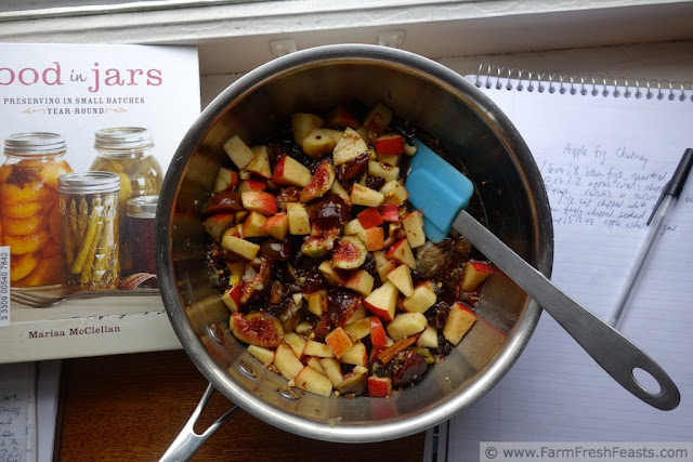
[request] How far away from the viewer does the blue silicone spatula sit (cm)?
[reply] about 44.4 cm
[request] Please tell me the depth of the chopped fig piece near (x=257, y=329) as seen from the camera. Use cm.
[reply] about 50.9 cm
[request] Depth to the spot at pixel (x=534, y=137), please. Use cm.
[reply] about 54.4 cm
